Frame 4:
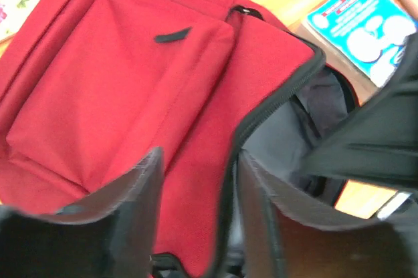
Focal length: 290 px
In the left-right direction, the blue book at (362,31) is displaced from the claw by 21.6 cm right.
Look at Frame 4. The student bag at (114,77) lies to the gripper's left.
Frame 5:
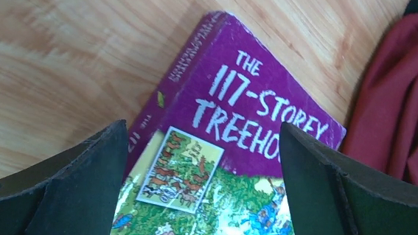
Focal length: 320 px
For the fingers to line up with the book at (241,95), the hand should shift 2.1 cm right.
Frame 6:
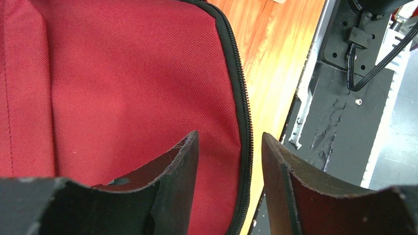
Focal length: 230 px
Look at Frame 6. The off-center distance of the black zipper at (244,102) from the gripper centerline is 0.9 cm right.
